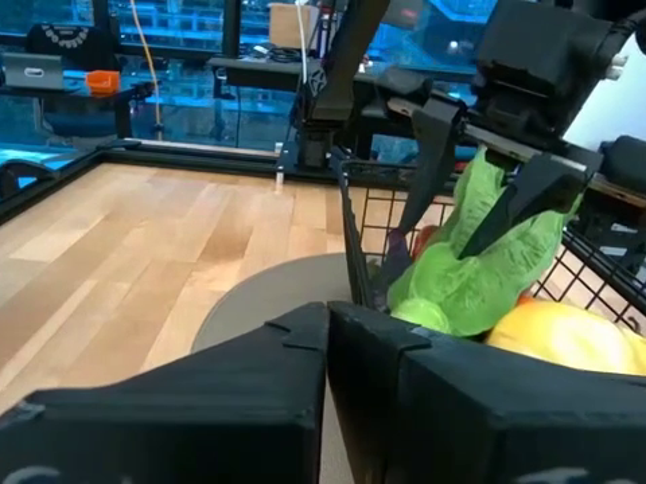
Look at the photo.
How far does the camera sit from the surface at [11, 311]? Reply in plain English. Looking through the camera, the surface at [11, 311] is about 15.1 inches away.
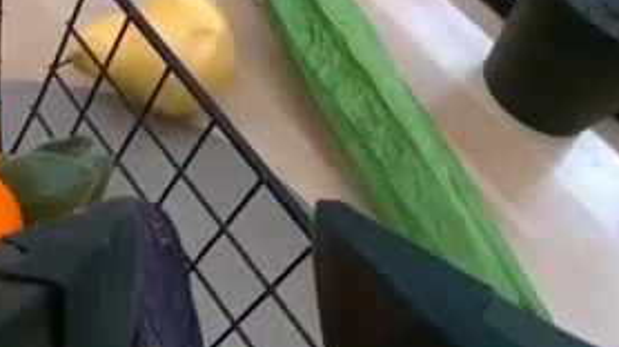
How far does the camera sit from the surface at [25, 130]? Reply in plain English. Looking through the camera, the surface at [25, 130] is about 14.7 inches away.
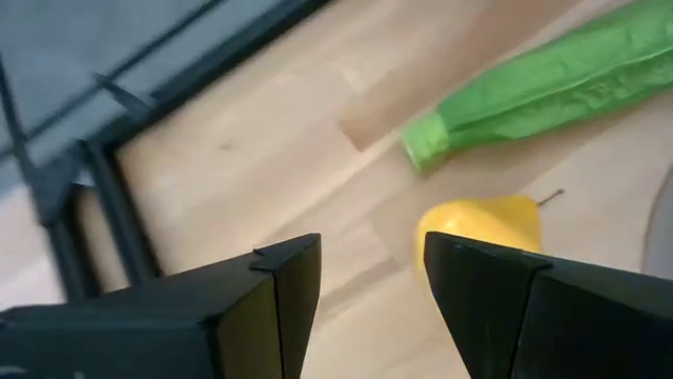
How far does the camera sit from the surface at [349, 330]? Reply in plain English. Looking through the camera, the surface at [349, 330] is about 10.0 inches away.
